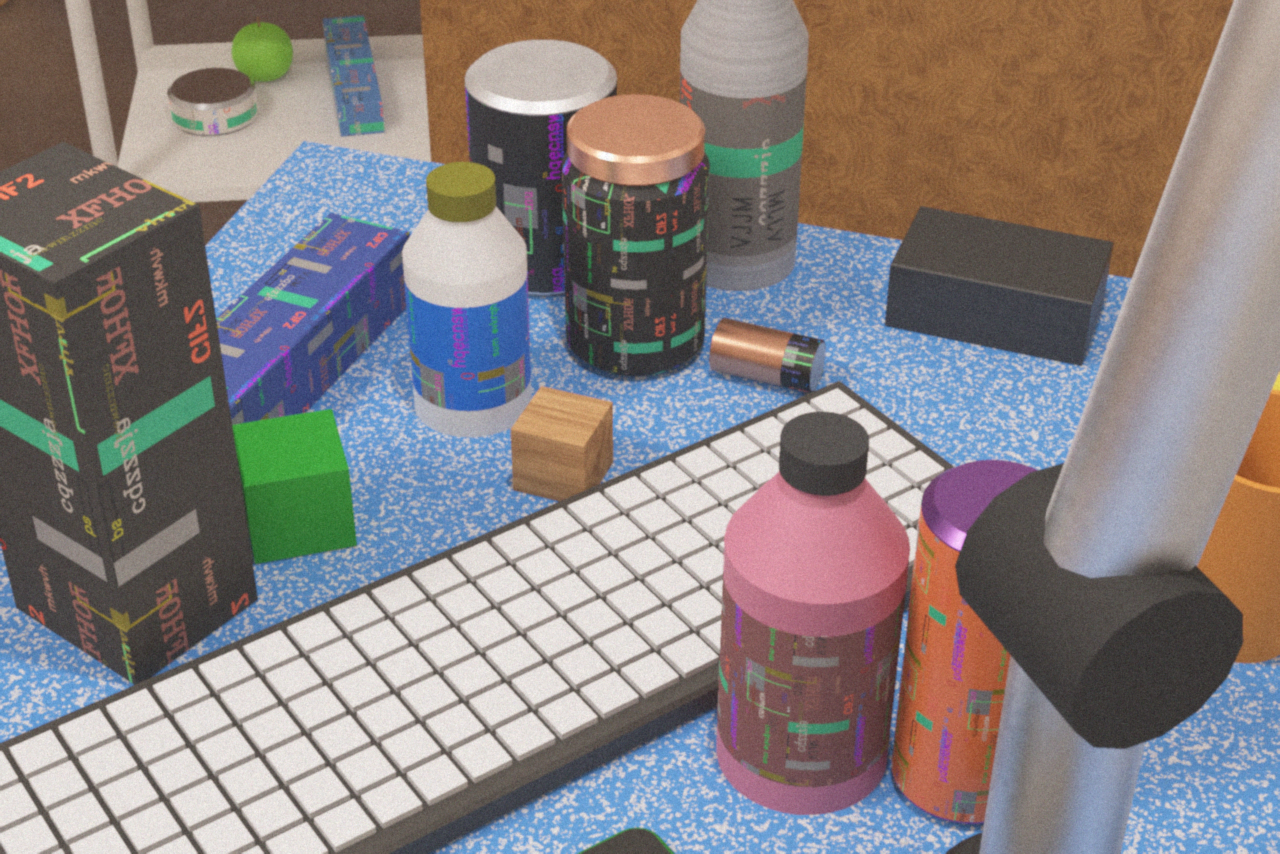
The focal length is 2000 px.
The spot at [239, 533] appears at a camera distance of 0.801 m.
Seen from the camera, of the bottle located at [811, 625] and the battery located at [767, 355] the further one is the battery.
Along the camera's viewing axis, the spot at [648, 641] is 0.788 m out.
How much farther the spot at [596, 40] is than the cube located at [561, 444] from the camera: 0.412 m.
The vector from the battery located at [767, 355] to the box located at [114, 416] has a length of 0.331 m.
